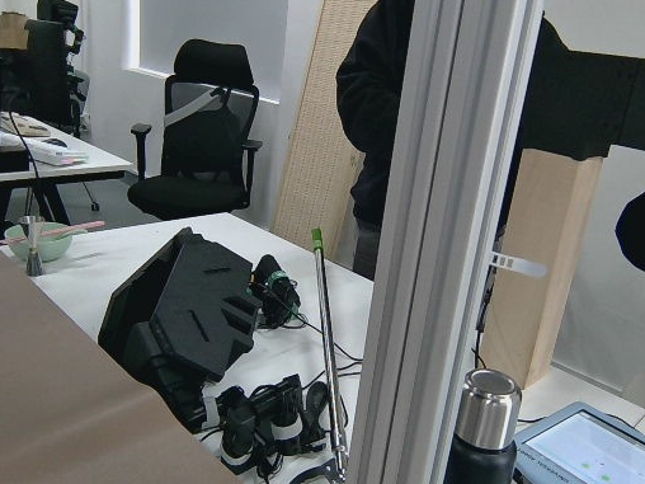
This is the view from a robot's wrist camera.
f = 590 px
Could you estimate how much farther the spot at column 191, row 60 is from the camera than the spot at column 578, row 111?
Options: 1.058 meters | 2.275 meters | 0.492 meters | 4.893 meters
2.275 meters
